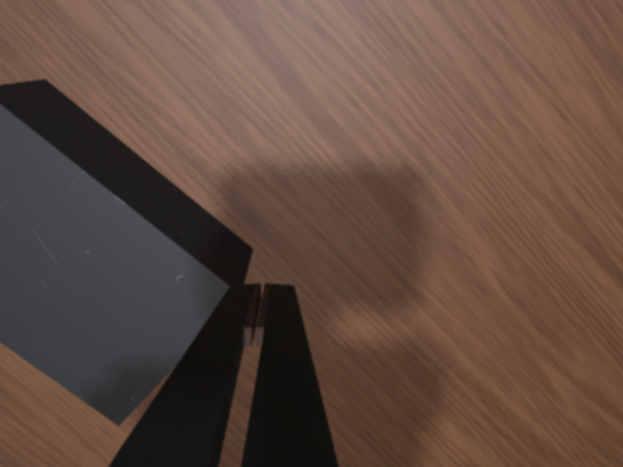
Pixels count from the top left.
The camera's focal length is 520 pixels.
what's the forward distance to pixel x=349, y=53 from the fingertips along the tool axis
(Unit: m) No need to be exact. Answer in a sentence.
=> Moving straight along its axis, the tool tip reaches the level of pixel x=349, y=53 after 0.05 m.
